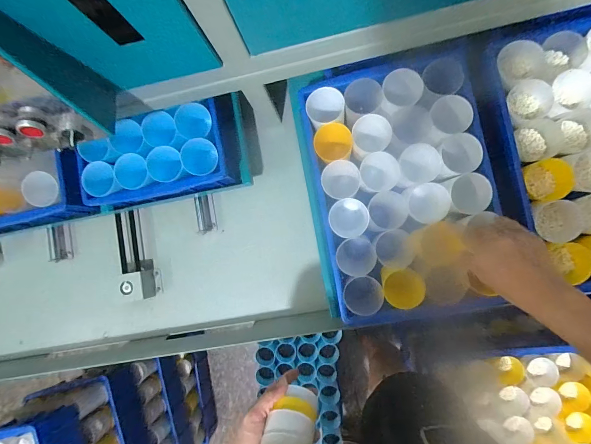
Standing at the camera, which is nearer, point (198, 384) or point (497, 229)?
point (497, 229)

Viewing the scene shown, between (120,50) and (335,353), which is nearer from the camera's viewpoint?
(120,50)

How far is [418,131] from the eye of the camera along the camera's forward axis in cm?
57.0

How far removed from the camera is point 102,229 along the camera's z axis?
2.944 feet

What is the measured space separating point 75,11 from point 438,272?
22.67 inches

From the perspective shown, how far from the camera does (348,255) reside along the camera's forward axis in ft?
2.04

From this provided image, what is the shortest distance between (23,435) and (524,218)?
1.04 metres

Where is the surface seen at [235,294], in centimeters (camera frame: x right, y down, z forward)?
(-14.8, 17.8, 80.9)

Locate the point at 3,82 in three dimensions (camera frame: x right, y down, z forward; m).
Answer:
(-0.339, -0.162, 0.381)

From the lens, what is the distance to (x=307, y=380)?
1.01m

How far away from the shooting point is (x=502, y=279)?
38.3cm

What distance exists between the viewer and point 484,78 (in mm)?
520

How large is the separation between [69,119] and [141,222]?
0.37 metres

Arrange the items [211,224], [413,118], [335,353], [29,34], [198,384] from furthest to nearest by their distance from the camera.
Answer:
[198,384]
[335,353]
[211,224]
[413,118]
[29,34]

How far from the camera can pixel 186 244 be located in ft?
2.55

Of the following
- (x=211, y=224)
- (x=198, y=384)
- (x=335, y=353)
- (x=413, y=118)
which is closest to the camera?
(x=413, y=118)

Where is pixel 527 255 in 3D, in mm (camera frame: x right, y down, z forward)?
(262, 38, 370)

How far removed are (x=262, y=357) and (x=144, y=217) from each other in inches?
22.76

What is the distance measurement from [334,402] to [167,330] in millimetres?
590

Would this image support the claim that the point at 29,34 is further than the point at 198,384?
No

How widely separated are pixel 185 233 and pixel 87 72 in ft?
1.32

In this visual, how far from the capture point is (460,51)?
20.45 inches

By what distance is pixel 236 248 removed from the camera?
813 millimetres
